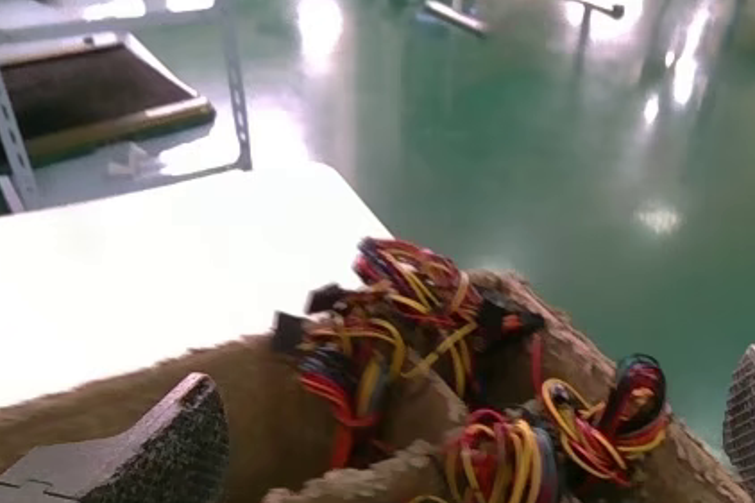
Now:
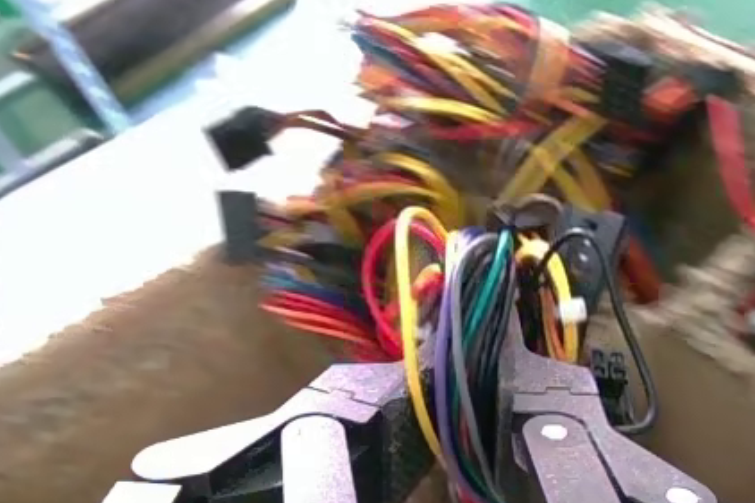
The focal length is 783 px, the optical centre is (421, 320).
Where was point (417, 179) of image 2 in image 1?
[389, 333]
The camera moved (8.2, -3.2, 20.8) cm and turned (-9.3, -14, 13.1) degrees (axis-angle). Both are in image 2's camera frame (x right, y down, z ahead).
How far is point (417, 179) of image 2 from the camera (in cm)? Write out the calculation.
In image 1: (389, 333)
Lens distortion: small
Corrected for the turn = (389, 333) rotated by (9.3, 14, -13.1) degrees = (571, 189)
Shift in x = 571 - 417 = 154 px
Pixels from centre = 571 - 421 = 150 px
Depth = (focal length × move right - pixels from centre × move ahead) / shift = (783 × 8.2 - 150 × 20.8) / 154 = (6420.6 - 3120) / 154 = 3300.6 / 154 = 21.4 cm
